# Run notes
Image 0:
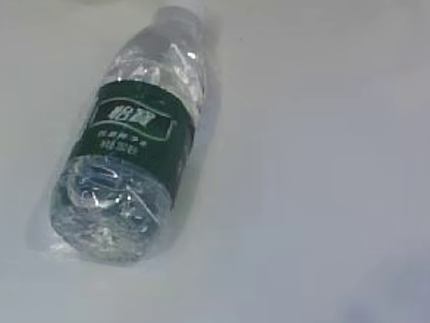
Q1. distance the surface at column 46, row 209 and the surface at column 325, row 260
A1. about 16.3 centimeters

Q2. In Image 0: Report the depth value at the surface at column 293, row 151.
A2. about 43.0 centimeters

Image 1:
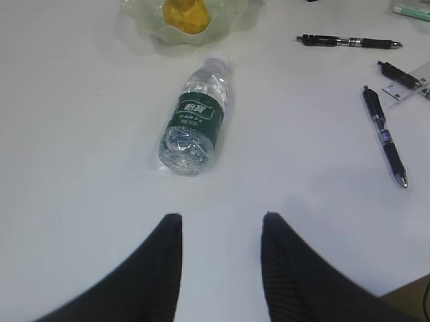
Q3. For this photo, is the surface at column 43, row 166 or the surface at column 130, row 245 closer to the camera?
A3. the surface at column 130, row 245

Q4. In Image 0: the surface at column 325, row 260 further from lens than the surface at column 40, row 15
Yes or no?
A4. no

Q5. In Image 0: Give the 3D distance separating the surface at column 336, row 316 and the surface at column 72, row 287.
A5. about 14.1 centimeters

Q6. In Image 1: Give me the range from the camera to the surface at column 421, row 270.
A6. about 31.2 centimeters

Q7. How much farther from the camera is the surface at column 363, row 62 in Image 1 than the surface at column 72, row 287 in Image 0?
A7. 7.8 centimeters

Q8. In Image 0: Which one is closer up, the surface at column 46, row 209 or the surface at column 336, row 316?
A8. the surface at column 336, row 316

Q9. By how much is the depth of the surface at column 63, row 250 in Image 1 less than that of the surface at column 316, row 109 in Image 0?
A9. 8.2 centimeters

